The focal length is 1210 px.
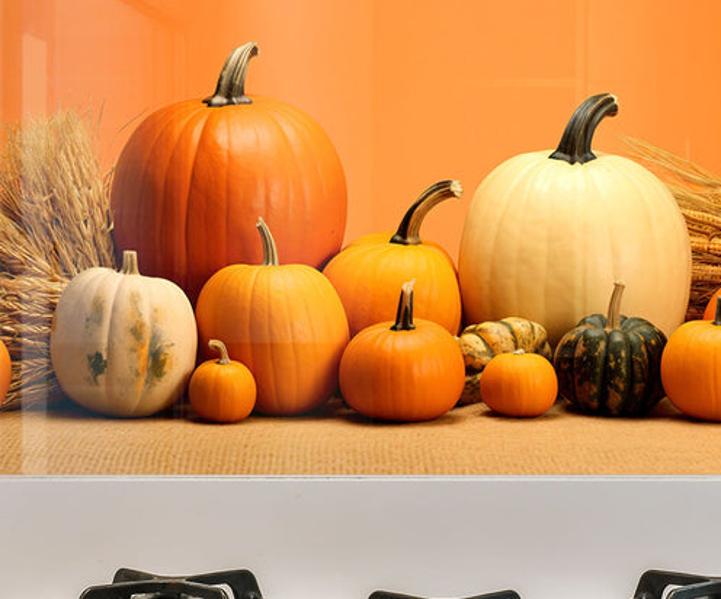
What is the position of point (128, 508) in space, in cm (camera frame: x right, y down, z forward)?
(-24, 22, 130)

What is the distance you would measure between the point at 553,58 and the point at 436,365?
35cm

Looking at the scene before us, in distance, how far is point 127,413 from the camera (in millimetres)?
1321

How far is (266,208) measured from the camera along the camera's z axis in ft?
4.31

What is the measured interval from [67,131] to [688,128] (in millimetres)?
670

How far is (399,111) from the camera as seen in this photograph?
130cm

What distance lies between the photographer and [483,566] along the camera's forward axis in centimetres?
127

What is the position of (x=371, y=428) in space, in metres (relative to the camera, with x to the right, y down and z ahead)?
(0.01, 0.14, 1.31)

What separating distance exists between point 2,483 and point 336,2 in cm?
62

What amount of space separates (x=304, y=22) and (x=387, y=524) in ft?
1.77

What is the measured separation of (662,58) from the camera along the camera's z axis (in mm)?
1291

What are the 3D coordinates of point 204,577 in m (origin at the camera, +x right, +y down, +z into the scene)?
(-0.15, 0.27, 1.19)

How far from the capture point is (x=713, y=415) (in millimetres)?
1289

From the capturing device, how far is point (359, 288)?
131 cm

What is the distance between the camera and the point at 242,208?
4.31 ft

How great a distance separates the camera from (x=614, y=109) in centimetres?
130

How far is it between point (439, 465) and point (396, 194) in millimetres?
295

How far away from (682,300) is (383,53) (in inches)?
16.5
